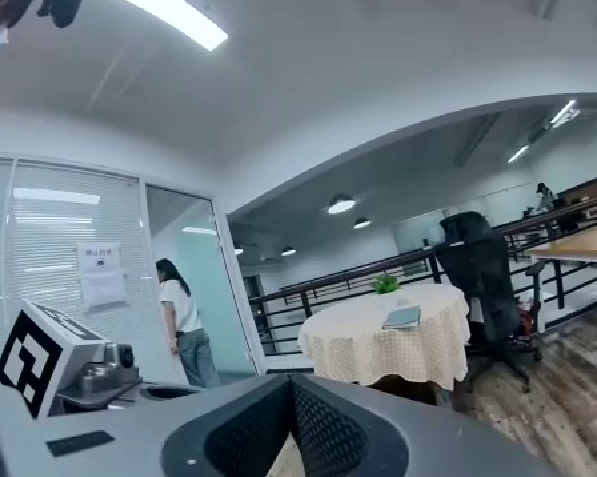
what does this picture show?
a tilted view from a gripper in an office, with a round cloth-covered table, a black office chair, a railing and a person in a white top by a glass door.
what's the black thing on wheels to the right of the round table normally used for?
sitting on
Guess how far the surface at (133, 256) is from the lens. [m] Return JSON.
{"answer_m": 1.34}
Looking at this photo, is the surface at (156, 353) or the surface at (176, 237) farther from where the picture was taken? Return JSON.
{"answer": "surface at (176, 237)"}
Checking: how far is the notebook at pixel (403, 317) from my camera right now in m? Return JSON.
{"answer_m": 0.77}
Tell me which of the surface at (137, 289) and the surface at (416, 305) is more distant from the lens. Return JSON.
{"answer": "surface at (137, 289)"}
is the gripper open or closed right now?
looks closed, fingers together
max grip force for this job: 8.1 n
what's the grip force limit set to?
the grip force limit is 8.1 n.
